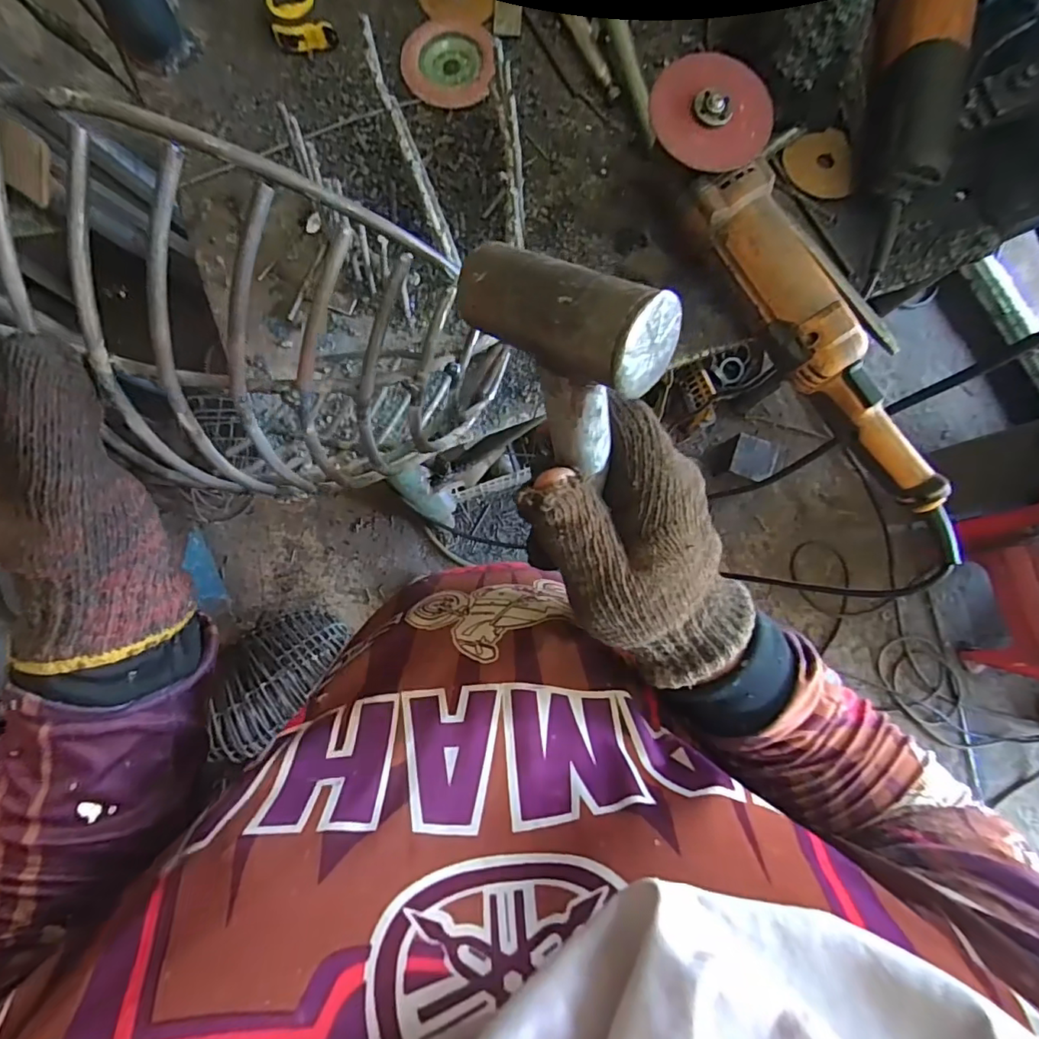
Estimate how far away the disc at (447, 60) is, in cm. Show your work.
Edge pixels: (399, 65), (494, 65)
Real size ≈ 8.6 cm
Size in the image = 494 - 399 = 95 px
Focal length ≈ 540 px
Distance = focal length · real size / size in the image = 540 · 8.6 / 95 = 48.9 cm
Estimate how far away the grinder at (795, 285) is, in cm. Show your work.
Edge pixels: (705, 52), (920, 515)
Real size ≈ 40.9 cm
Size in the image = √((920 - 705)² + (515 - 52)²) = 510 px
Distance = focal length · real size / size in the image = 540 · 40.9 / 510 = 43.3 cm
